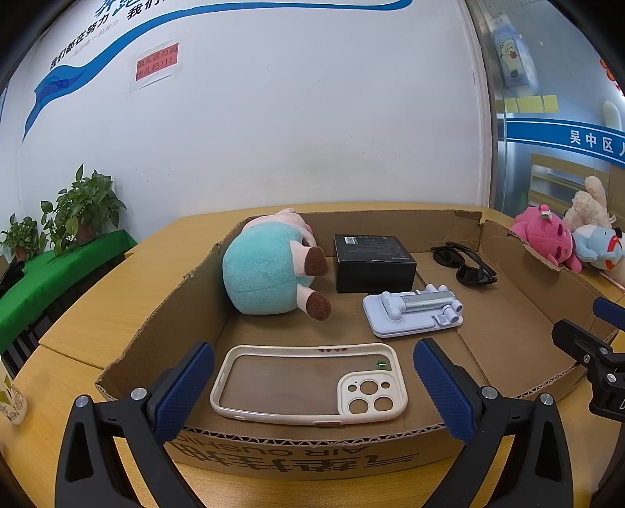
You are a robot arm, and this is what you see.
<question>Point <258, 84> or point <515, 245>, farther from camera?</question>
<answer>Point <258, 84> is further.</answer>
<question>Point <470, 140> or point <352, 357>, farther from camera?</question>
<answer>Point <470, 140> is further.</answer>
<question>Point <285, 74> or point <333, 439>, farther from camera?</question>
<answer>Point <285, 74> is further.</answer>
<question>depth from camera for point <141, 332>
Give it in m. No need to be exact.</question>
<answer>Depth: 0.12 m.</answer>
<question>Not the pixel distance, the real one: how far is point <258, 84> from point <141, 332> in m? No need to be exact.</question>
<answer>~0.93 m</answer>
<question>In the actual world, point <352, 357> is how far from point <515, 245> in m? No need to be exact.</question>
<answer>The distance is about 0.33 m.</answer>
